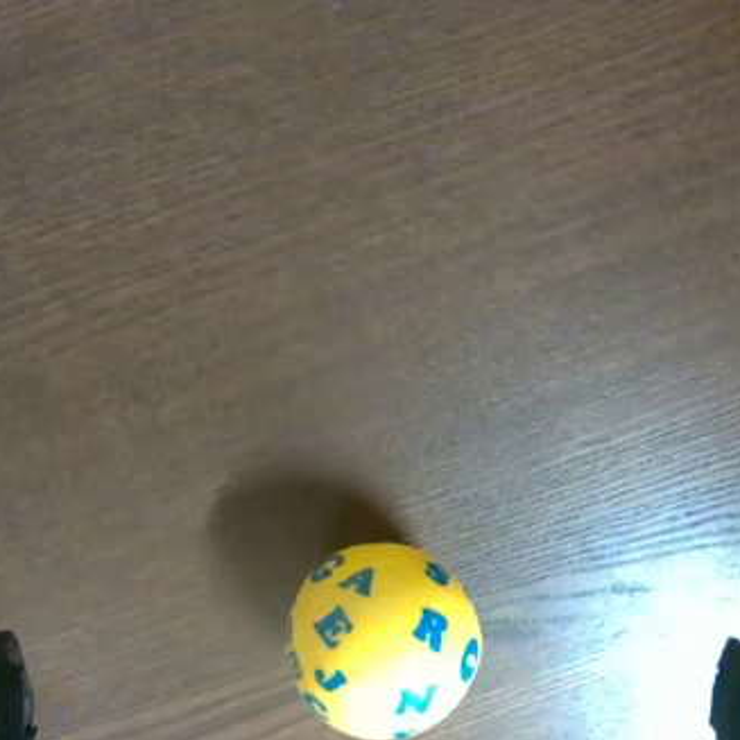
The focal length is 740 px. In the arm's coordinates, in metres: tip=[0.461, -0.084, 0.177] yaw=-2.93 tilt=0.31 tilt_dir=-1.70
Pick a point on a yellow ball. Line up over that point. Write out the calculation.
Yellow ball: at (383, 655)
Where the gripper would land: (329, 432)
Error right in the picture: about 0.014 m
Error up in the picture: about -0.059 m
Picture right, in the arm's axes = (cos(yaw), sin(yaw)) = (cos(-2.93), sin(-2.93)) = (-0.978, -0.210)
Picture up, in the arm's axes = (-sin(yaw), cos(yaw)) = (0.210, -0.978)
Move = error right * picture right + error up * picture up = 0.014 * (-0.978, -0.210) + (-0.059) * (0.210, -0.978) = (-0.026, 0.055) m
Target = tip + move = (0.461, -0.084) + (-0.026, 0.055) = (0.435, -0.029) m
Length of the move = sqrt((-0.026)^2 + 0.055^2) = 0.061 m
Already lined up (within 0.02 m)? 0.061 >= 0.02, so no
